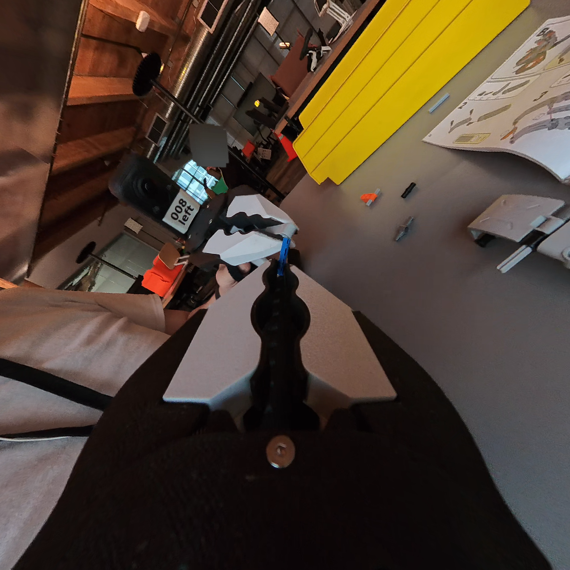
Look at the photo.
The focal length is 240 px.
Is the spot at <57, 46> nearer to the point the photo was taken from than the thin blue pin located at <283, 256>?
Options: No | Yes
No
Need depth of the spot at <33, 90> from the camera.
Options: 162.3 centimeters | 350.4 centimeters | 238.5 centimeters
238.5 centimeters
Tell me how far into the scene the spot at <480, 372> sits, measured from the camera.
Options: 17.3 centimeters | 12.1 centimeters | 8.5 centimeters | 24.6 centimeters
12.1 centimeters
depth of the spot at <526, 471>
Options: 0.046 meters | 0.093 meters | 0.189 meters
0.093 meters
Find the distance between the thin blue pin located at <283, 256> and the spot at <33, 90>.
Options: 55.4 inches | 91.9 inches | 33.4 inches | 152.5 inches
152.5 inches
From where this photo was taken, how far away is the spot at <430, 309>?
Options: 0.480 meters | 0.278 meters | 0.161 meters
0.161 meters
